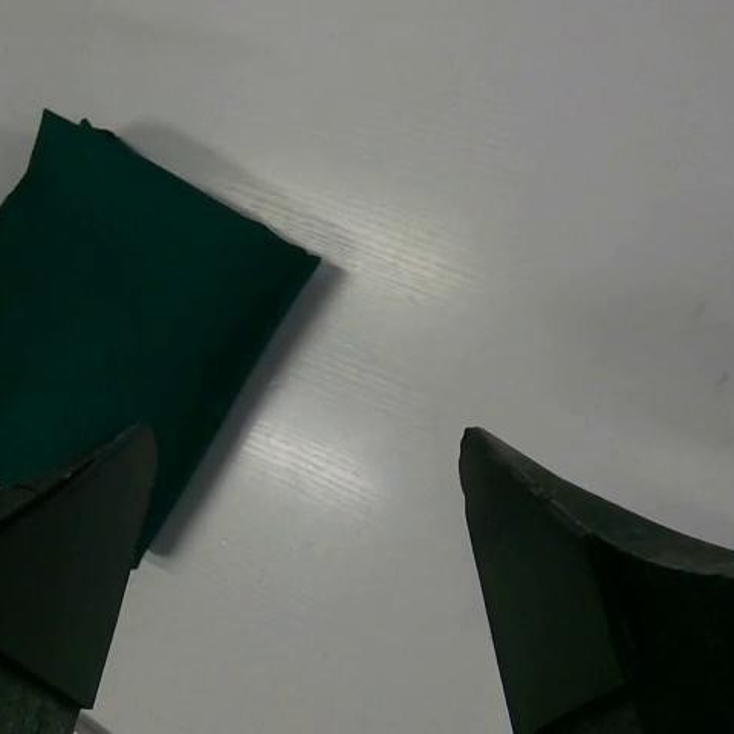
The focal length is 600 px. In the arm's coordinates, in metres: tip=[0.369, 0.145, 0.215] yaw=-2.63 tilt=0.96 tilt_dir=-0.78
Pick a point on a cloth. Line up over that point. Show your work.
Cloth: pixel (118, 302)
Spot straight below the gripper: (452, 407)
Gap right in the picture ~ -0.202 m
Gap up in the picture ~ 0.064 m
Picture right, in the arm's axes = (cos(yaw), sin(yaw)) = (cos(-2.63), sin(-2.63)) = (-0.872, -0.490)
Picture up, in the arm's axes = (-sin(yaw), cos(yaw)) = (0.490, -0.872)
Move = gap right * picture right + gap up * picture up = -0.202 * (-0.872, -0.490) + 0.064 * (0.490, -0.872) = (0.208, 0.043) m
Target = tip + move = (0.369, 0.145) + (0.208, 0.043) = (0.577, 0.188) m
Length of the move = sqrt(0.208**2 + 0.043**2) = 0.212 m
Already lined up (within 0.02 m)? 0.212 >= 0.02, so no
